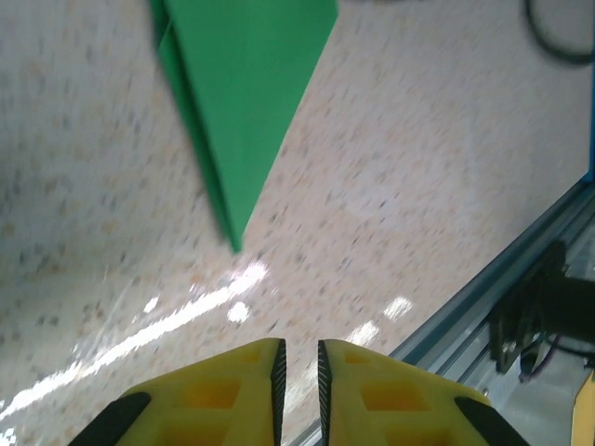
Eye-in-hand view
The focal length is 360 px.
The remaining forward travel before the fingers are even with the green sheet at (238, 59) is 9 cm.
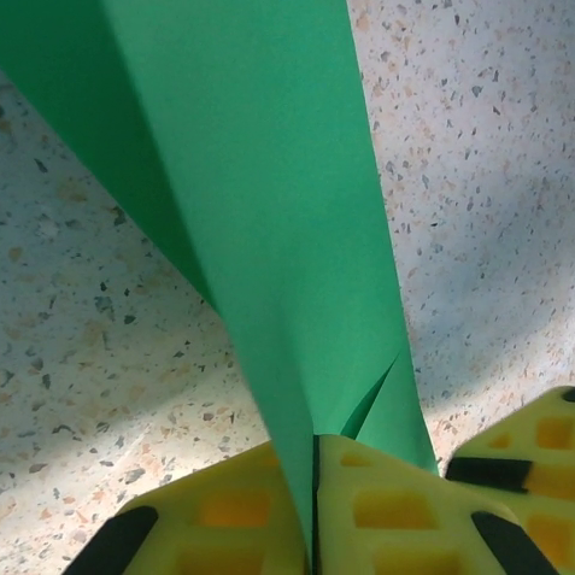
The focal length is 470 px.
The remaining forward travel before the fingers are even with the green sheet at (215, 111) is 3 cm.
